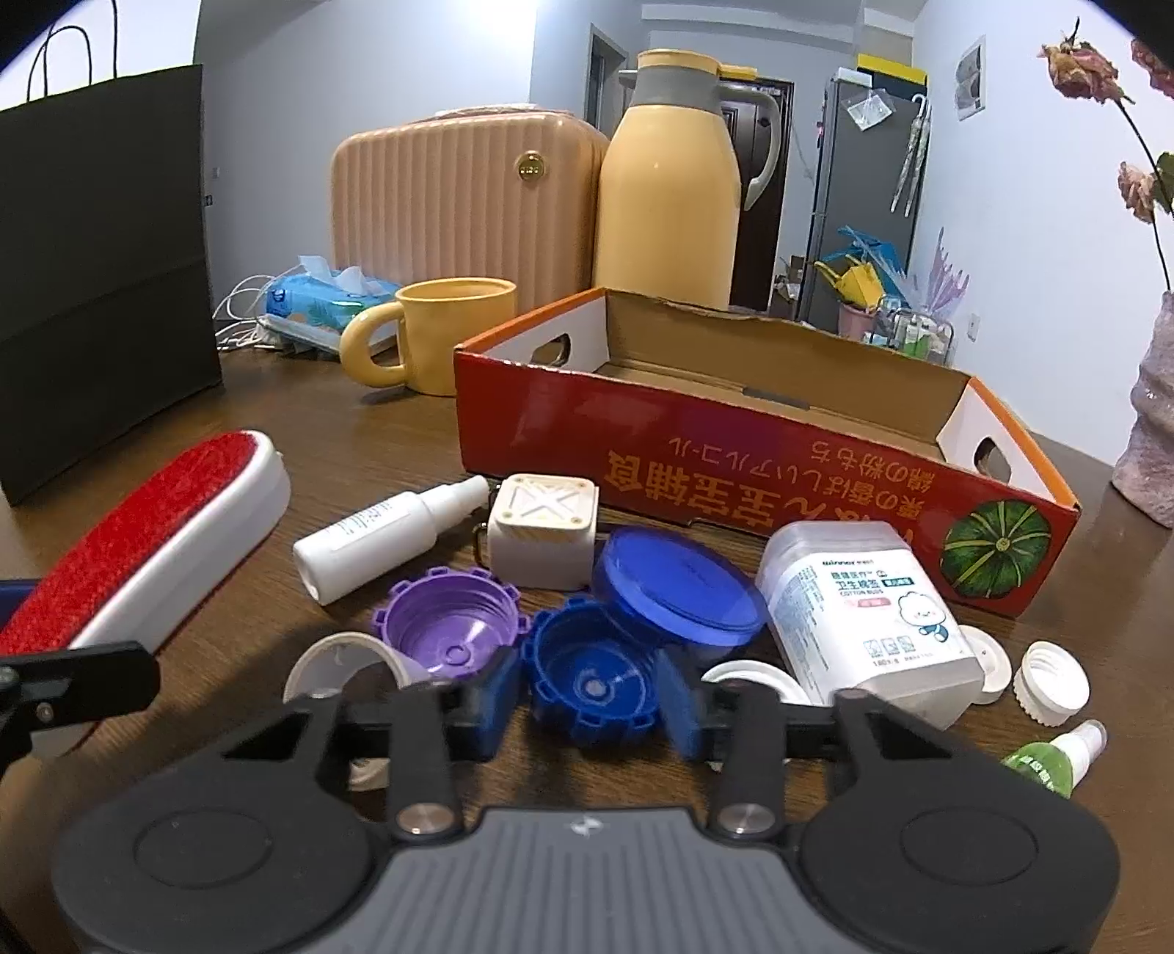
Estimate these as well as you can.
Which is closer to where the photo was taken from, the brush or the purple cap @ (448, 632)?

The brush.

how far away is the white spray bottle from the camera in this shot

21.9cm.

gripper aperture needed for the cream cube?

4.3cm.

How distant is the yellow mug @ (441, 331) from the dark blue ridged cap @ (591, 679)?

30.0cm.

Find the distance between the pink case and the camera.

47.1cm.

